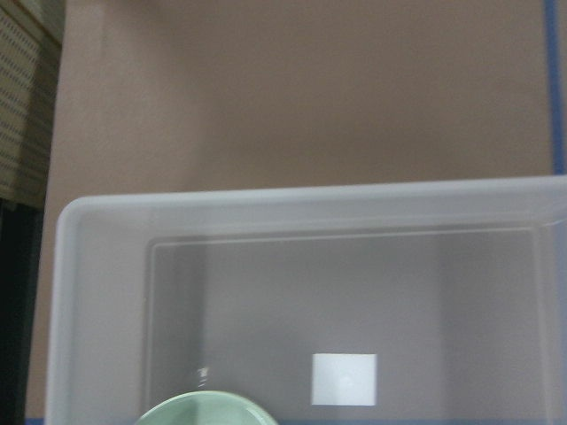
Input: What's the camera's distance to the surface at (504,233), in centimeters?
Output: 28.3 cm
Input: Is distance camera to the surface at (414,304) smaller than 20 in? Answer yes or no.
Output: Yes
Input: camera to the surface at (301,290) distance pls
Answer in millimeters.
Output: 291 mm
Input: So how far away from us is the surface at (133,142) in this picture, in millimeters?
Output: 322 mm
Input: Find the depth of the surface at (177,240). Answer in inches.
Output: 12.1 in
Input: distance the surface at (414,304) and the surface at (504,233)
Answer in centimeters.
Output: 7.9 cm
